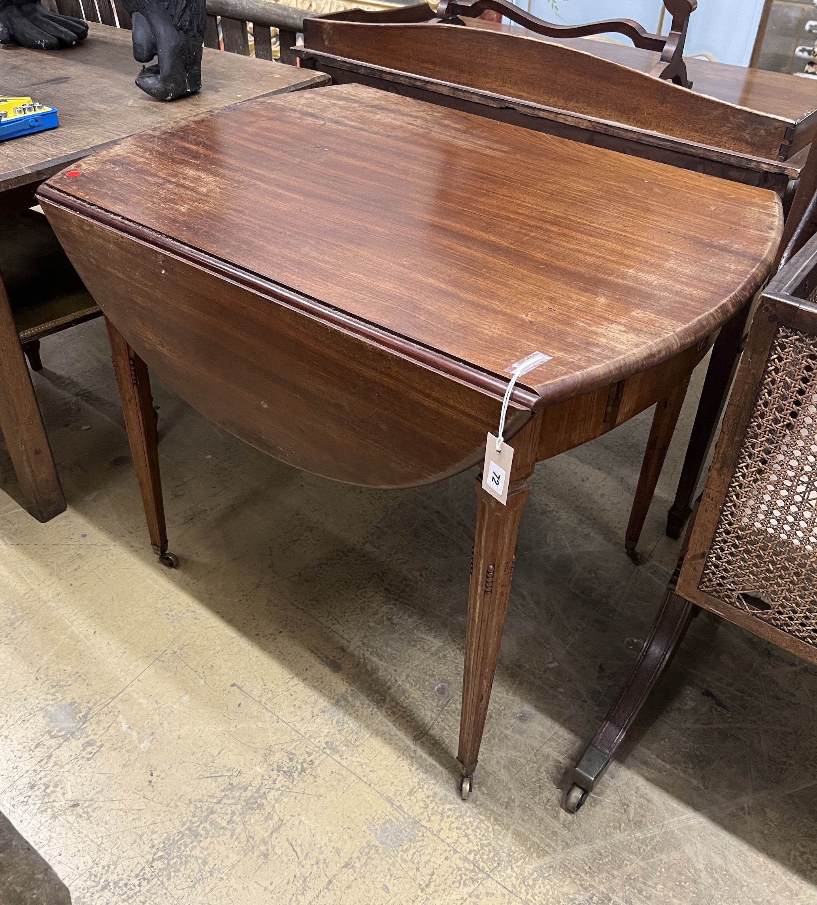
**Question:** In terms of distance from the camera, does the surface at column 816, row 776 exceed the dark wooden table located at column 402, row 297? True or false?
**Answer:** True.

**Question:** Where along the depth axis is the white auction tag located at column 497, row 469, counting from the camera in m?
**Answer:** 1.41

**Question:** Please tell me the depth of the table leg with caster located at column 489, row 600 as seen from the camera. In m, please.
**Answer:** 1.59

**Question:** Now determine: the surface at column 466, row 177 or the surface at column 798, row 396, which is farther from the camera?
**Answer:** surface at column 466, row 177

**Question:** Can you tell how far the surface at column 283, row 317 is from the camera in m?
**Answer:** 1.52

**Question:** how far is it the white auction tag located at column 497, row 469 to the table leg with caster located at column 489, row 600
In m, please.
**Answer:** 0.26

